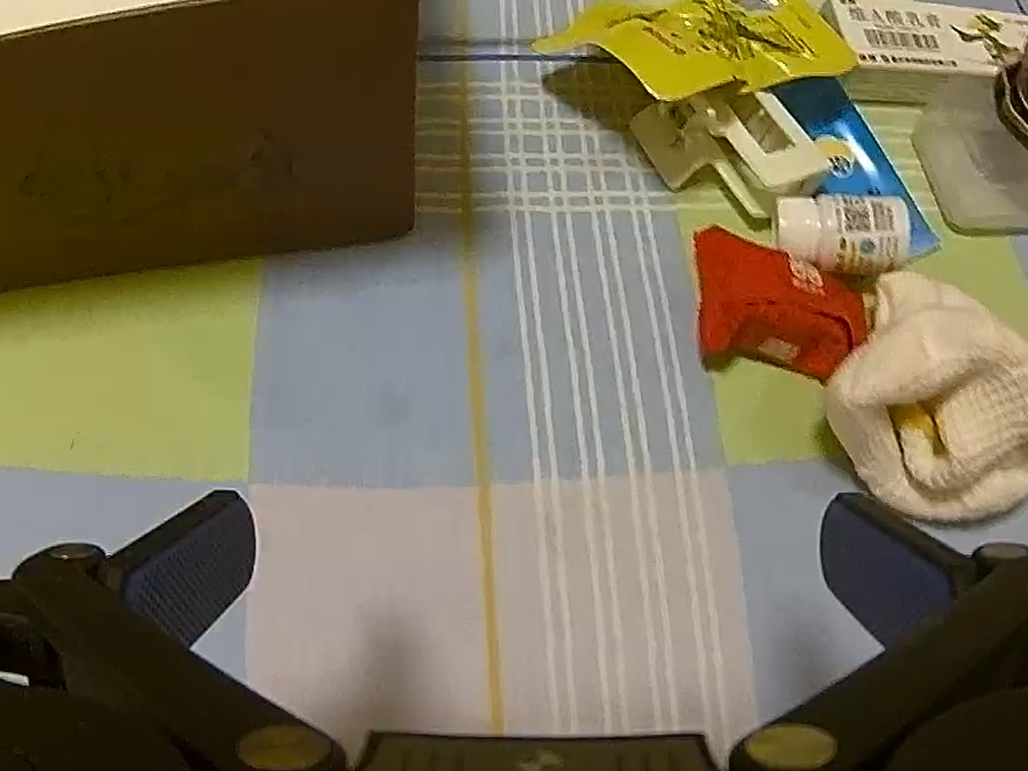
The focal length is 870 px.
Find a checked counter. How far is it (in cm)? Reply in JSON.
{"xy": [326, 386], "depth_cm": 26.7}
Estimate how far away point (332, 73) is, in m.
0.218
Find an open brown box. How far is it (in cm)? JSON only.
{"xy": [23, 158], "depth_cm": 21.1}
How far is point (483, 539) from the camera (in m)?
0.248
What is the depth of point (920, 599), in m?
0.102
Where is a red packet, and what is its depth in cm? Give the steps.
Position in the image: (765, 306)
Endpoints: (772, 365), (785, 252)
Size in pixels = √((785 - 772)² + (365 - 252)²) = 114 px
Physical size ≈ 3.8 cm
Depth = focal length × physical size / size in pixels = 870 × 3.8 / 114 = 29.0 cm
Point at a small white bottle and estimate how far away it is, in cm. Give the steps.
Position in the image: (846, 231)
Endpoints: (843, 194), (843, 273)
Size in pixels = 273 - 194 = 79 px
Physical size ≈ 2.8 cm
Depth = focal length × physical size / size in pixels = 870 × 2.8 / 79 = 30.8 cm
